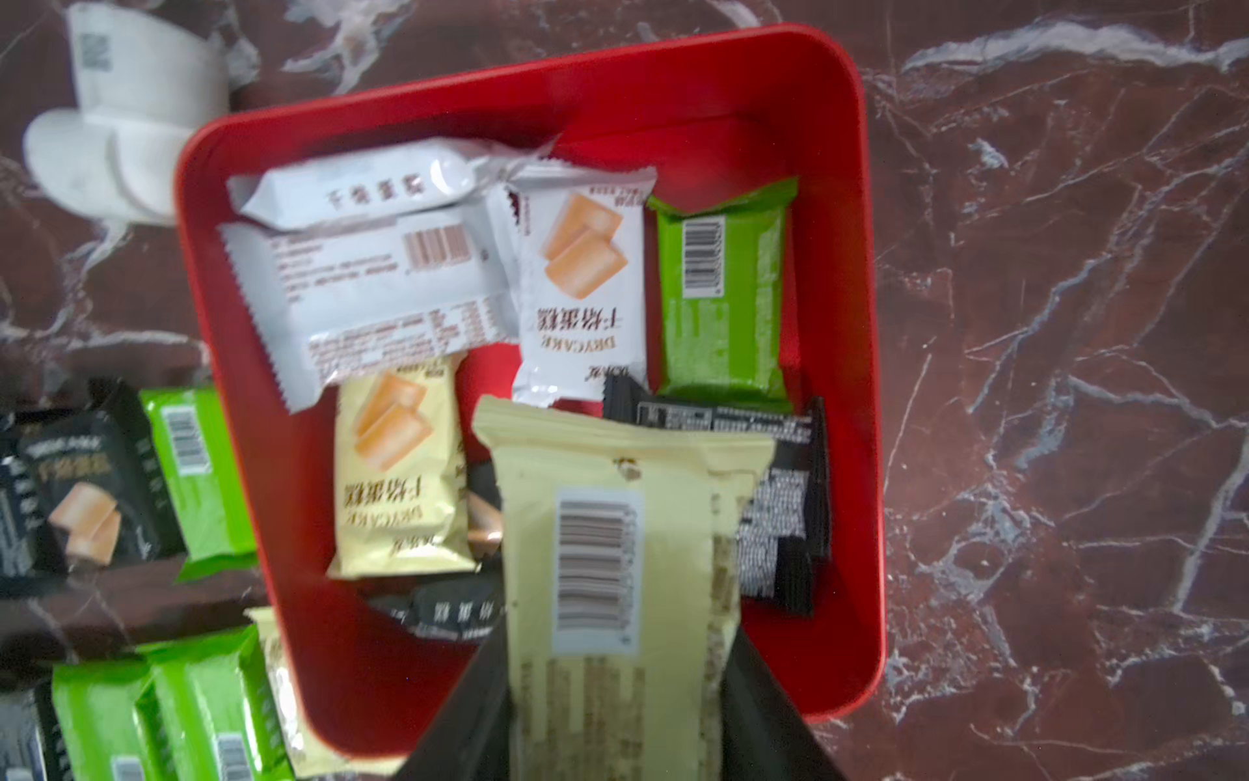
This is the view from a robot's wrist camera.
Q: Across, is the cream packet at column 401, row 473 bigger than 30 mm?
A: yes
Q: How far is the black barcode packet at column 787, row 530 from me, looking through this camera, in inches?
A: around 6.1 in
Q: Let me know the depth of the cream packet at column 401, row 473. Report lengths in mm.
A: around 156 mm
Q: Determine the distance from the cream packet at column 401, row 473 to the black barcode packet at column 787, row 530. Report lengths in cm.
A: around 13.8 cm
